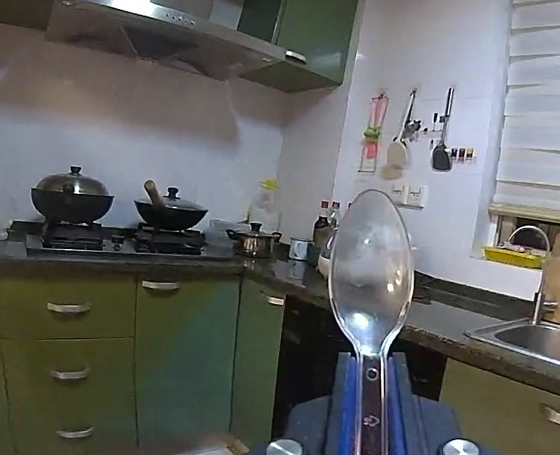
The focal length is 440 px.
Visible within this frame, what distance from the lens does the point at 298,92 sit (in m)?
2.266

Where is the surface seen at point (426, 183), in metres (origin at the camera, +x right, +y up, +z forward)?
(0.572, 0.181, 1.647)

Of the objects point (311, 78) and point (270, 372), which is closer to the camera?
point (270, 372)

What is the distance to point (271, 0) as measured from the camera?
6.002ft

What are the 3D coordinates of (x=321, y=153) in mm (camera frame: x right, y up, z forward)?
(191, 355, 2062)

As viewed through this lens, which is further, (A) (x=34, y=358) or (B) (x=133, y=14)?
(B) (x=133, y=14)

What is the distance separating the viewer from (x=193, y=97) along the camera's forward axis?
6.606ft

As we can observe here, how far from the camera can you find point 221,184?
2144mm

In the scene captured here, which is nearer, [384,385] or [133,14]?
[384,385]

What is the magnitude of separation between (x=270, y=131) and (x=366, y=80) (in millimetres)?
584

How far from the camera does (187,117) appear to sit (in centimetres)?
200.8

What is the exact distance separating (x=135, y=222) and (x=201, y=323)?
0.638m

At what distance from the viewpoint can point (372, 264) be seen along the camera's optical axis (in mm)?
130

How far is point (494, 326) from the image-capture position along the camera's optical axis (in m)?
1.002

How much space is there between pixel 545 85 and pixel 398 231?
1.593 metres

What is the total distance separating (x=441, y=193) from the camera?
62.48 inches

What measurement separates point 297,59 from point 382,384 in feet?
6.135

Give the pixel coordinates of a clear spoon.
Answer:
[371, 271]
